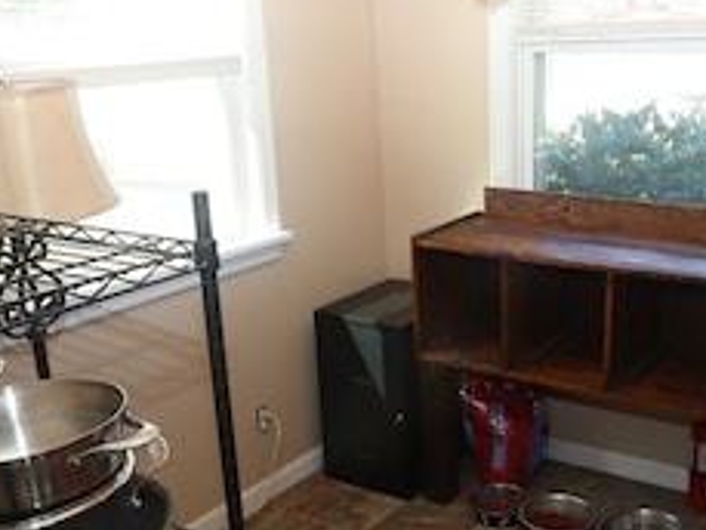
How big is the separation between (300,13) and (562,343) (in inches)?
53.1

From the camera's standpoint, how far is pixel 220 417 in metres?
1.33

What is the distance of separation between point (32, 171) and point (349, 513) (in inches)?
72.2

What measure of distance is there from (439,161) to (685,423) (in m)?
1.25

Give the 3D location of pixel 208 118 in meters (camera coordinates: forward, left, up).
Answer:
(2.81, 0.42, 0.43)

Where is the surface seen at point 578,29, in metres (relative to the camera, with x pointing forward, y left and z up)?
(2.80, -0.72, 0.73)

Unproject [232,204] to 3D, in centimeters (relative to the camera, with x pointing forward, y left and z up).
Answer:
(294, 36, 18)

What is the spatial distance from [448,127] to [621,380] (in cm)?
110

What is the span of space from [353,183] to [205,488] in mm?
1173

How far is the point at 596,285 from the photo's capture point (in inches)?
111

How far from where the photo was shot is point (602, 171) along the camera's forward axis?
2.88 m

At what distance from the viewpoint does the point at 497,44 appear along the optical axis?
116 inches

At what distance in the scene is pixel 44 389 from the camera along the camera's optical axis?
136cm

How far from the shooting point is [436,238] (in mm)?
2825

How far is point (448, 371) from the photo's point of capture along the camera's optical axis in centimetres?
286

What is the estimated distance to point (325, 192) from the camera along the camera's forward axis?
3143 millimetres

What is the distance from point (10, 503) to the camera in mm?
1073

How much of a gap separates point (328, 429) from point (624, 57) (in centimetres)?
160
